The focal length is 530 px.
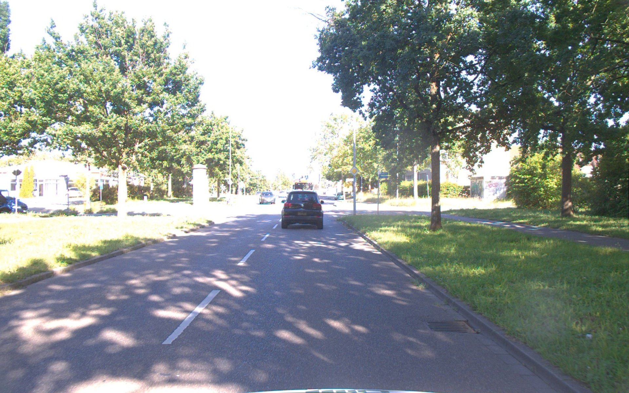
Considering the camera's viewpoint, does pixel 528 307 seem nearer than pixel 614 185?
Yes

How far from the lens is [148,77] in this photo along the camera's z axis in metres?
26.5

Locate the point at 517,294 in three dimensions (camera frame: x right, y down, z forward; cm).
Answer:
(258, 126, 690)

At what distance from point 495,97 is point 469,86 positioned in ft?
7.78

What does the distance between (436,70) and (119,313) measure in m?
14.3

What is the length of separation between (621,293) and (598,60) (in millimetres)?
7989

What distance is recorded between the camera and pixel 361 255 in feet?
44.2

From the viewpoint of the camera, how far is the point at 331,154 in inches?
2475

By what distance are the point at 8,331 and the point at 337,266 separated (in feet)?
21.2

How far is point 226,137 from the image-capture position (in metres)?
59.9

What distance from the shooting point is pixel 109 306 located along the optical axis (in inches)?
292

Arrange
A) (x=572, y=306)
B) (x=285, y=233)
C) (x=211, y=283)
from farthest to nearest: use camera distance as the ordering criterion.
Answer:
(x=285, y=233) > (x=211, y=283) > (x=572, y=306)

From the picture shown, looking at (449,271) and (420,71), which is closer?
(449,271)

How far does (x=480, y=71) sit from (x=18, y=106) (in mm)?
25376

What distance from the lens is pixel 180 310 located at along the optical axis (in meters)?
7.11

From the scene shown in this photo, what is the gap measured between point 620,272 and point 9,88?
30918 mm

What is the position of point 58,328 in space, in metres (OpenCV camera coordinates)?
(-3.06, 1.51, 6.19)

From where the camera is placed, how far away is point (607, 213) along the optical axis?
2743 centimetres

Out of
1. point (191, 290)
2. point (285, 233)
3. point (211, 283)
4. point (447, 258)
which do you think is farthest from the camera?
point (285, 233)

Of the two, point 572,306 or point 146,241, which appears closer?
point 572,306

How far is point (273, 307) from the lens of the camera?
7230 millimetres

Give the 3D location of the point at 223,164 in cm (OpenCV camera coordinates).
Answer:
(-1141, -331, 6300)

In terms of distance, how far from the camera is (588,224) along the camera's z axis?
19.5m
